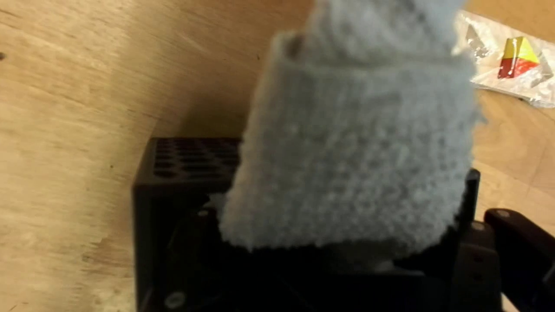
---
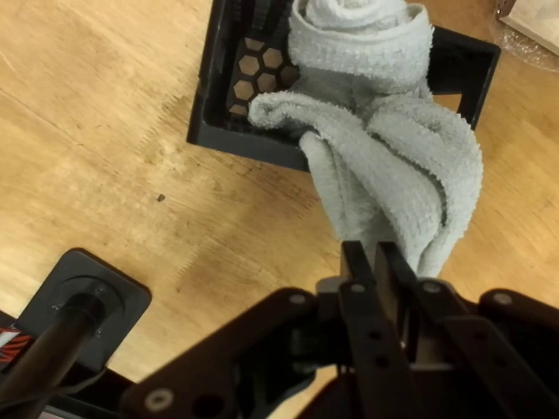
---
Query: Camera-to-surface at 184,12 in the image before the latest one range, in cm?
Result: 20.6 centimetres.
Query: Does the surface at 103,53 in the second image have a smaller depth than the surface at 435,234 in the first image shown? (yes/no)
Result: No.
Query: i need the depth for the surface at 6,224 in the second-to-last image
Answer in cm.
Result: 19.2 centimetres.
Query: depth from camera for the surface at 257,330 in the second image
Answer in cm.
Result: 10.5 centimetres.
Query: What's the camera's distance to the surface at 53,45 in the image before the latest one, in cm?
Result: 18.5 centimetres.
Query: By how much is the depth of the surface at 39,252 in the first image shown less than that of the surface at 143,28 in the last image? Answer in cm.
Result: 10.3 centimetres.
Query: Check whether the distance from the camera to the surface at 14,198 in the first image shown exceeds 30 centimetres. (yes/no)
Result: No.
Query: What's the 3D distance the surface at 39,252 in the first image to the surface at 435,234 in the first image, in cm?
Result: 22.6 centimetres.
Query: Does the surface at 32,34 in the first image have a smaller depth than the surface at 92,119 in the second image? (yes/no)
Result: Yes.
